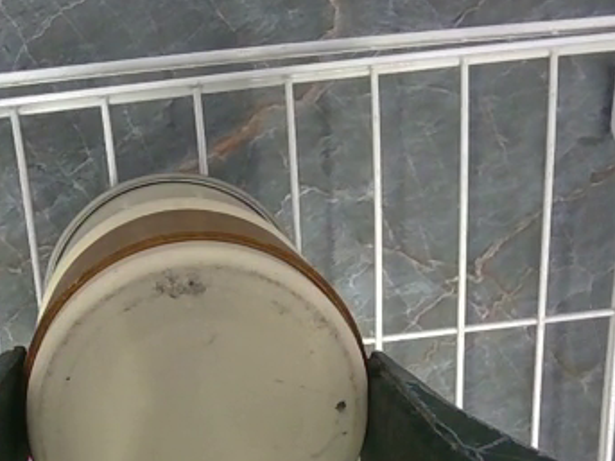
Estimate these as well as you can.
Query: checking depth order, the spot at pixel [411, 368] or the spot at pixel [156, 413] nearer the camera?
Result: spot at pixel [156, 413]
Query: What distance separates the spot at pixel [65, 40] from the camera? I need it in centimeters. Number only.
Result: 23.8
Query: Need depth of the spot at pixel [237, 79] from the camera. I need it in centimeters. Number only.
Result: 20.2
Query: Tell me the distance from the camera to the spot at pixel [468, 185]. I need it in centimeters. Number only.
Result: 27.5
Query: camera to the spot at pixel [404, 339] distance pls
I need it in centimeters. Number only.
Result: 27.9
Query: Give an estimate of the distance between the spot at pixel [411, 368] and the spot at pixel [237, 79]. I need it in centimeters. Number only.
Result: 14.0
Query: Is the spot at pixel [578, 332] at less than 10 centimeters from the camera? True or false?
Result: false
